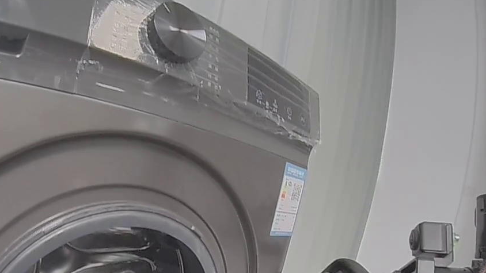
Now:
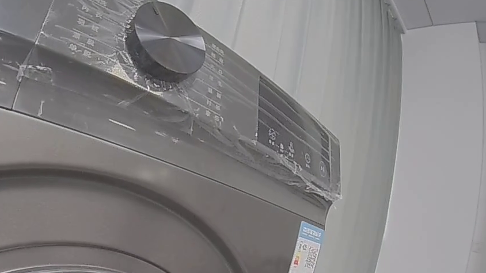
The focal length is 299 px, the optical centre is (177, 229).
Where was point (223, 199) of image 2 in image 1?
[223, 147]
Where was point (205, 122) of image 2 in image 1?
[208, 91]
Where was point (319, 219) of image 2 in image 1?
[302, 160]
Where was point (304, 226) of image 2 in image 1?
[289, 167]
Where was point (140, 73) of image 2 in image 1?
[159, 59]
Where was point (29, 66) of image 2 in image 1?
[79, 61]
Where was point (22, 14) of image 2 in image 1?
[74, 23]
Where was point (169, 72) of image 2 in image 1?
[180, 57]
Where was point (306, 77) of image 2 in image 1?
[296, 26]
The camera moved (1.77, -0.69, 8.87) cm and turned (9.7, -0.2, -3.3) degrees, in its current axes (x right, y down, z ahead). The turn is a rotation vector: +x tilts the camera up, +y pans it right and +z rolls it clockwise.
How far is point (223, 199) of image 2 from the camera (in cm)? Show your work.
In image 1: (223, 147)
Lens distortion: small
Without the rotation = (223, 147) rotated by (-9.7, 0.2, 3.3) degrees = (226, 202)
Shift in x = 226 - 223 = 3 px, too small to triangulate
Estimated depth: about 25.8 cm
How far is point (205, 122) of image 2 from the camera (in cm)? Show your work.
In image 1: (208, 91)
Lens distortion: too large to triangulate
Estimated depth: about 22.3 cm
